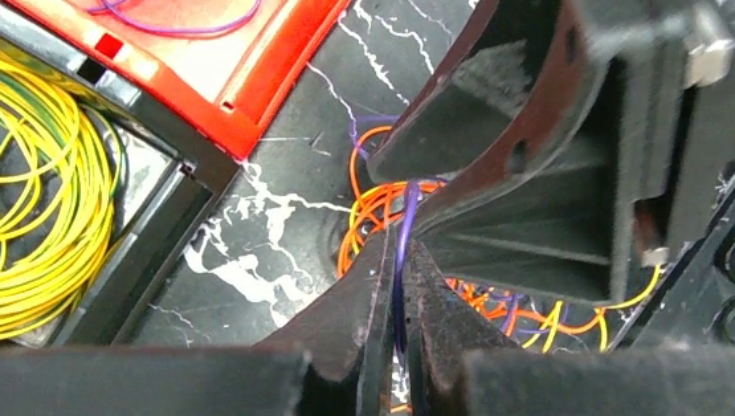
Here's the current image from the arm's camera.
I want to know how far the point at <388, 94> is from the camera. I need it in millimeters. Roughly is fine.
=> ~293 millimeters.
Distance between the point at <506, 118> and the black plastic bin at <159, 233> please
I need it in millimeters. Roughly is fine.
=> ~140 millimeters.
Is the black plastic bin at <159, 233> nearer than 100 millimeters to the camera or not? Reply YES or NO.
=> NO.
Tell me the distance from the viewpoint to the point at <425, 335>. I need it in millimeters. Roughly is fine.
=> ~80 millimeters.
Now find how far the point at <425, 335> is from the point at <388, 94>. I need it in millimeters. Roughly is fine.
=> ~226 millimeters.
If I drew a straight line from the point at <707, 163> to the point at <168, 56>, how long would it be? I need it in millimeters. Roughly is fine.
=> ~224 millimeters.
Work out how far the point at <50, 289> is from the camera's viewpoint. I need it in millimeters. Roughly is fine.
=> ~219 millimeters.
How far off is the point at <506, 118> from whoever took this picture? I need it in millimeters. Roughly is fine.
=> ~192 millimeters.
